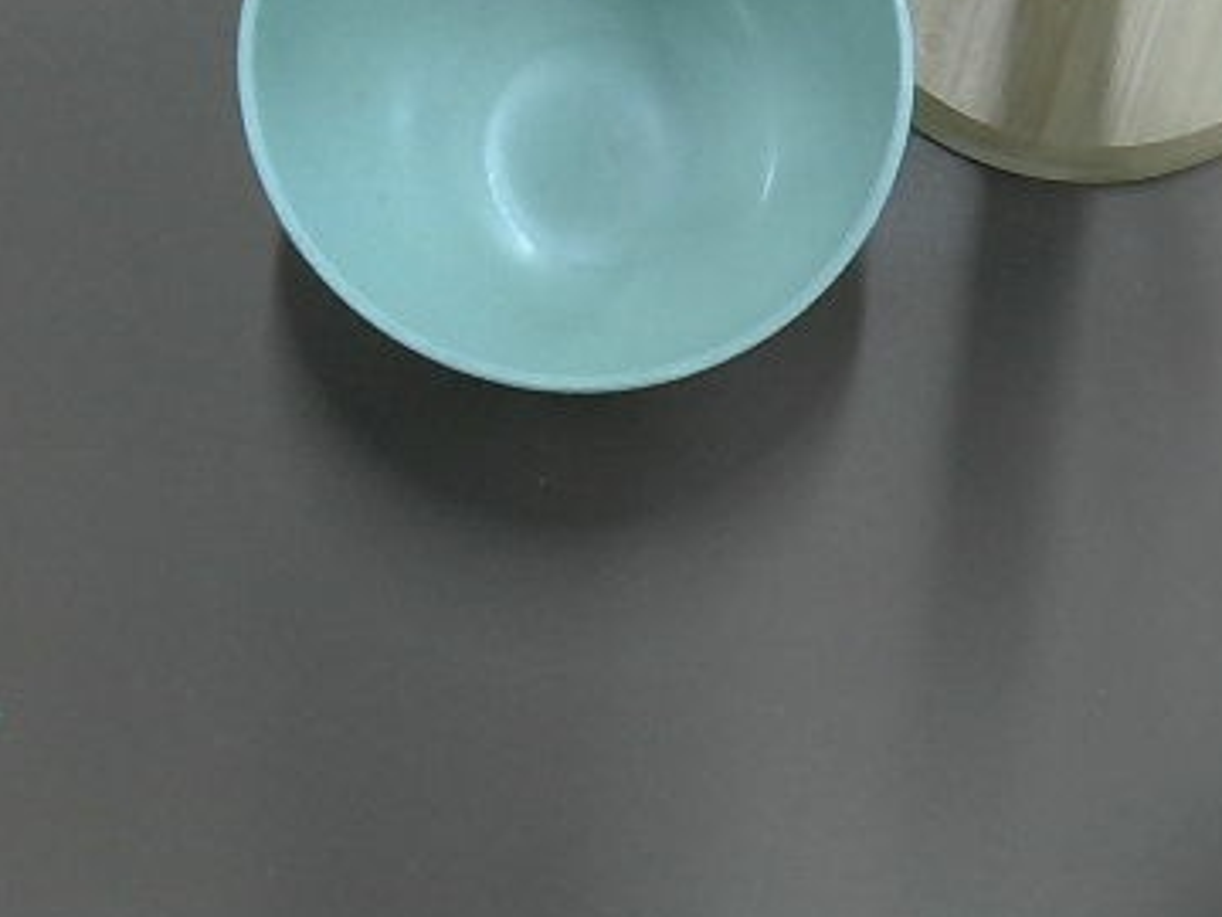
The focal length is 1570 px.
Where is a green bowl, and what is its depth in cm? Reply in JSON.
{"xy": [578, 45], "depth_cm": 36.2}
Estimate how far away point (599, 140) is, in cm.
36.3
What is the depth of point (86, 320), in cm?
36.4
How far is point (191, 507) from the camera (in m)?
0.362
